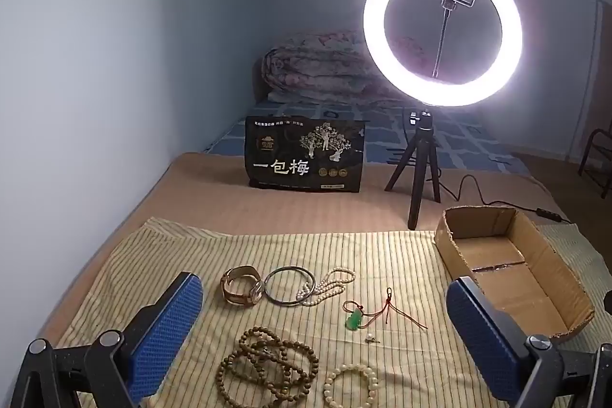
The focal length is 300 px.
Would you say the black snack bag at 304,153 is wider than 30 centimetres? no
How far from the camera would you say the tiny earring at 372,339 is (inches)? about 12.5 inches
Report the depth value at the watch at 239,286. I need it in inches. about 15.2 inches
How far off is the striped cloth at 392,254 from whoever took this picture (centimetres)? about 44.9 centimetres
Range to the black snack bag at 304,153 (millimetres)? about 578 millimetres
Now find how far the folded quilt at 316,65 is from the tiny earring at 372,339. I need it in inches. about 43.6 inches
